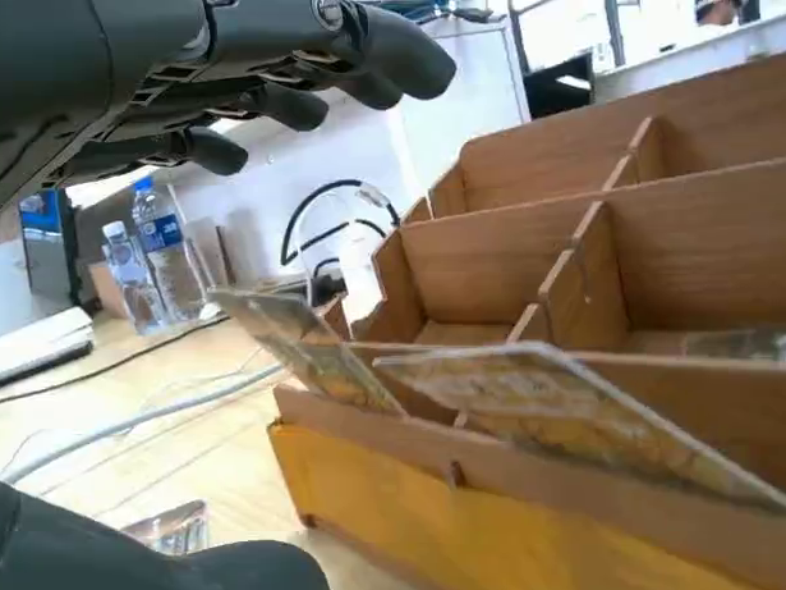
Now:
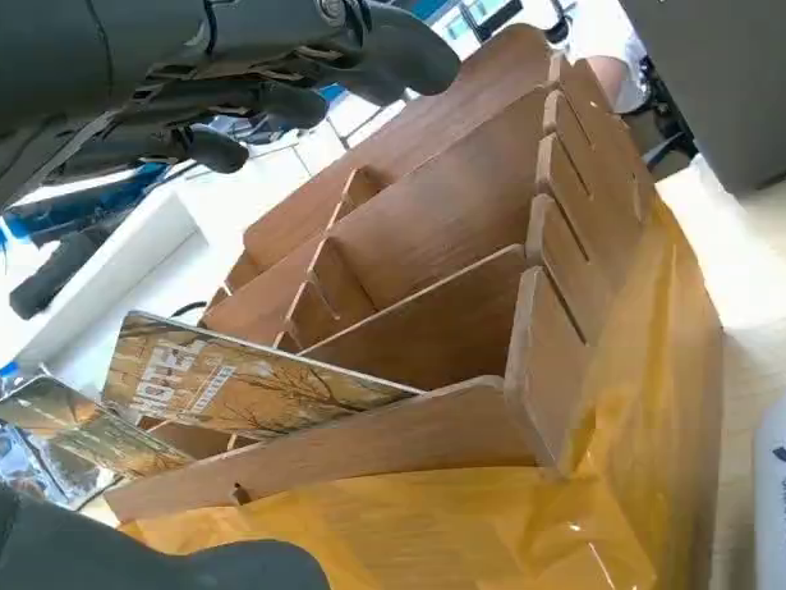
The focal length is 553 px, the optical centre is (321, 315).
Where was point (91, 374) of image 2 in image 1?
[211, 207]
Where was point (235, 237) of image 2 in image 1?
[418, 124]
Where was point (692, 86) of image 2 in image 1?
out of view
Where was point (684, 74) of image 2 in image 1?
out of view
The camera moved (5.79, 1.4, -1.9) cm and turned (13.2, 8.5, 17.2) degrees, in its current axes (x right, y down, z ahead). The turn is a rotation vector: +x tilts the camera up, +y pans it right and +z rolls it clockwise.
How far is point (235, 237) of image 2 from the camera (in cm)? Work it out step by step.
Same point in image 1: (418, 124)
Lens distortion: small
Without the rotation = (418, 124) rotated by (-13.2, -8.5, -17.2) degrees = (294, 251)
Disparity in x = 294 - 235 = 59 px
Pixels from centre = 294 - 321 = -27 px
Depth = (focal length * move right - pixels from centre * move ahead) / disparity = (553 * 5.79 - (-27) * (-1.9)) / 59 = (3201.87 - 51.3) / 59 = 3150.57 / 59 = 53.4 cm
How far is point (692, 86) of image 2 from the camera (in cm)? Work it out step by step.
Same point in image 1: out of view, so can't triangulate
Depth by eye ~ 29.5 cm
